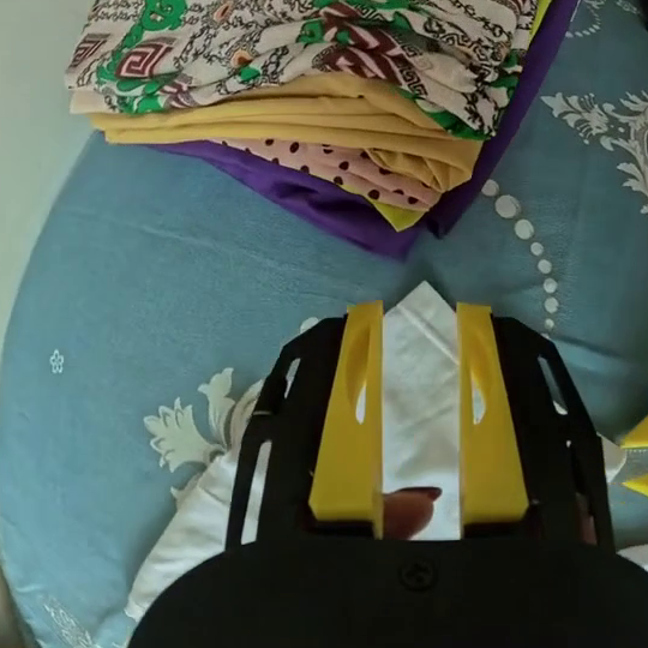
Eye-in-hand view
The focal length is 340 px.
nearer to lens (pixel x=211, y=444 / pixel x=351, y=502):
Pixel x=351, y=502.
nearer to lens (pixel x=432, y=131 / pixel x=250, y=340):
Pixel x=432, y=131.
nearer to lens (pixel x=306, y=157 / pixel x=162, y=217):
Pixel x=306, y=157.
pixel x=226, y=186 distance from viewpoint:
11.0 inches.
